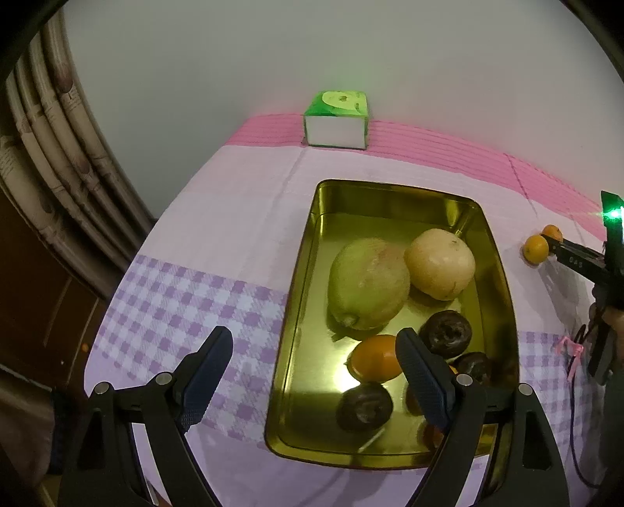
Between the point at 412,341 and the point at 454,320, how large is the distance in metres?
0.095

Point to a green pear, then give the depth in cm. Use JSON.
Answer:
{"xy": [366, 284], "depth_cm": 14.7}

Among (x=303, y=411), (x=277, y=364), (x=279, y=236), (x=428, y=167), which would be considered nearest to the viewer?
(x=277, y=364)

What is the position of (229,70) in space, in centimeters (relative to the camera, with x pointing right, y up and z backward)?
(-17.4, 40.3, -35.4)

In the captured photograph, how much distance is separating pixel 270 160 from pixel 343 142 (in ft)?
0.377

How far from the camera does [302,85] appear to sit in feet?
1.217

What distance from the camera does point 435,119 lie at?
0.355 meters

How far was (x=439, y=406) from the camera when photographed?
6.1cm

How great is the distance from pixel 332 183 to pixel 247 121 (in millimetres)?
352

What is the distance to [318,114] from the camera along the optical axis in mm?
301

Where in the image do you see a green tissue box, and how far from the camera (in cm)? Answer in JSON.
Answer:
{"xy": [336, 119], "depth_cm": 30.1}

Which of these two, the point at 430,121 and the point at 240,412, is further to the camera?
the point at 430,121

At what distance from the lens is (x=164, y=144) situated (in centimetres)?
55.0

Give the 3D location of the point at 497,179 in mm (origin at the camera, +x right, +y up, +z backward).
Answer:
(310, 141, -295)

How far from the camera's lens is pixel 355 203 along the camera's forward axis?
0.241 meters

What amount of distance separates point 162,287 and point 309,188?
20.9cm

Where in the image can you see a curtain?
[58,155]

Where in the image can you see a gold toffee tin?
(300, 296)

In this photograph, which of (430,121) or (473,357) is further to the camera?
(430,121)

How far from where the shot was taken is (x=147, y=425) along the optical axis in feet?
0.148

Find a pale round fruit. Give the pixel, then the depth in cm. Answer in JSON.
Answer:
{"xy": [441, 263], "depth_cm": 17.0}

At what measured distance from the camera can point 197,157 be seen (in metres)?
0.581
